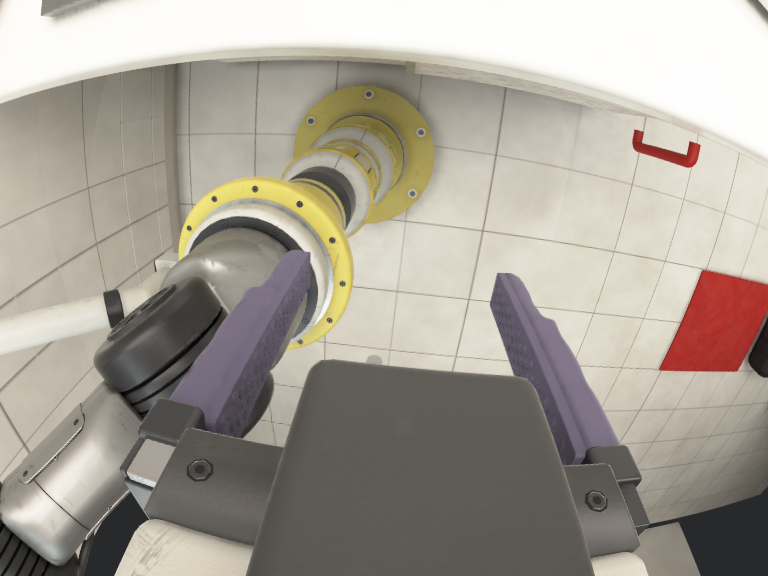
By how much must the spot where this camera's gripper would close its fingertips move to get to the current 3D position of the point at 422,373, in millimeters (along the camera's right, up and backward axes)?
(-3, -15, 119)

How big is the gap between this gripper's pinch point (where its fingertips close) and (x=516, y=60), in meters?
0.218

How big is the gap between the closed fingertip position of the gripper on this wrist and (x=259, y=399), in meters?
0.114

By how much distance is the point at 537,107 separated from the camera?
1021 mm

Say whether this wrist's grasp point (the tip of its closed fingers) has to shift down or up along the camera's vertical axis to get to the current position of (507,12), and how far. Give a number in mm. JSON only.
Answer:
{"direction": "up", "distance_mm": 210}

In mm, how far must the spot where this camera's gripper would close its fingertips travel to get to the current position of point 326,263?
177

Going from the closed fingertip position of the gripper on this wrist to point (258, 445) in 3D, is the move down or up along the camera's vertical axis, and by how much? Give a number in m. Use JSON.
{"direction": "down", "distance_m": 0.031}

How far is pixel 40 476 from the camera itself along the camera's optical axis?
12.6cm

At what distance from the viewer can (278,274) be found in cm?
14.2

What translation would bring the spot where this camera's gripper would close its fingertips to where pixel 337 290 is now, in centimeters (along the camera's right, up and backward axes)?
(-5.0, -0.6, -17.8)

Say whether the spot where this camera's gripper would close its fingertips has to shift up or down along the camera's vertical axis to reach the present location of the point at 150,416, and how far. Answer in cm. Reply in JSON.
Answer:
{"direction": "down", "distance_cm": 3.2}

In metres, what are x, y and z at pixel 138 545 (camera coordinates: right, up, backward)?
(-0.035, -0.037, -0.039)

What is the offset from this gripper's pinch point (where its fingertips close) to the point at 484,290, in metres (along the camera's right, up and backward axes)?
(0.338, -0.013, -1.138)

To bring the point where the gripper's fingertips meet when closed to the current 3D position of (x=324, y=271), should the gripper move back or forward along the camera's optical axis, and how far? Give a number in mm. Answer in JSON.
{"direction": "forward", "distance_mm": 156}

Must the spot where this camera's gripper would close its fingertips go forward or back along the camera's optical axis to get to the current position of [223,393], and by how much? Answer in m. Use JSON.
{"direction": "back", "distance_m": 0.084}

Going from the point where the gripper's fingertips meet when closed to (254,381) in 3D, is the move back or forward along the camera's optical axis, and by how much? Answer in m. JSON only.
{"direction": "back", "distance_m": 0.068}

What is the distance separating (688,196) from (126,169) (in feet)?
6.054

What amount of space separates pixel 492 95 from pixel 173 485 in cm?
119.4

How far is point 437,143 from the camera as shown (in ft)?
3.605

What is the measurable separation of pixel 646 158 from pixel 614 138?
0.148m
